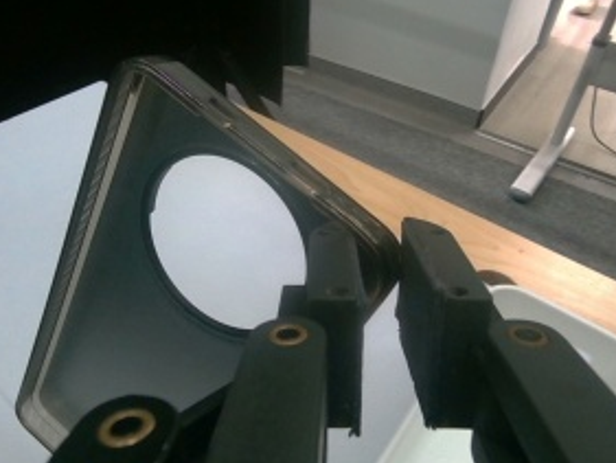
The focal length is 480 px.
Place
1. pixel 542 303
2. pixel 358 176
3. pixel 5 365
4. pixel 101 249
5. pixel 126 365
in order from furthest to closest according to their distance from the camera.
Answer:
pixel 358 176
pixel 5 365
pixel 542 303
pixel 126 365
pixel 101 249

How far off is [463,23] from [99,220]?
1.74 meters

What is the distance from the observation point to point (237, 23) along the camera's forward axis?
1.53 meters

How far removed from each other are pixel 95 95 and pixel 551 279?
1.867ft

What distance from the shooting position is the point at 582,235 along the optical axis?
139.6 centimetres

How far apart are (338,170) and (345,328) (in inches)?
19.11

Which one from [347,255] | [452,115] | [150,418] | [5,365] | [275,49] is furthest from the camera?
[452,115]

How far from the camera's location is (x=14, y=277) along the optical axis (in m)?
0.41

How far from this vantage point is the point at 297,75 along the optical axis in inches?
81.19

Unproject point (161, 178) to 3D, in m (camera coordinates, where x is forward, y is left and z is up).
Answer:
(0.122, 0.037, 0.013)

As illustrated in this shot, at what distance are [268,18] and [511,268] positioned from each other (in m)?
1.27

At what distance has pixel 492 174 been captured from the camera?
1.60 metres

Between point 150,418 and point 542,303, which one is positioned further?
point 542,303

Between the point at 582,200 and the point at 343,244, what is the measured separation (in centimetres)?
167.6

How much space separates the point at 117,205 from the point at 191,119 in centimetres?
3.7

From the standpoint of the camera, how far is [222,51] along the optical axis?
1607 mm

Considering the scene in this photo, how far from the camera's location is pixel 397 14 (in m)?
1.72

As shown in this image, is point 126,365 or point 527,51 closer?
point 126,365

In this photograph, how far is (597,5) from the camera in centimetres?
253.9

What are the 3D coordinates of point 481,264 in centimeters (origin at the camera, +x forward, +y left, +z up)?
(44.9, -16.6, -3.2)

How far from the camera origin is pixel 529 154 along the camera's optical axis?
1.69 metres

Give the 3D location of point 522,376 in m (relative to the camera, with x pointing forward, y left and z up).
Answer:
(0.059, -0.027, -0.019)

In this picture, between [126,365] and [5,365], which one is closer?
[126,365]
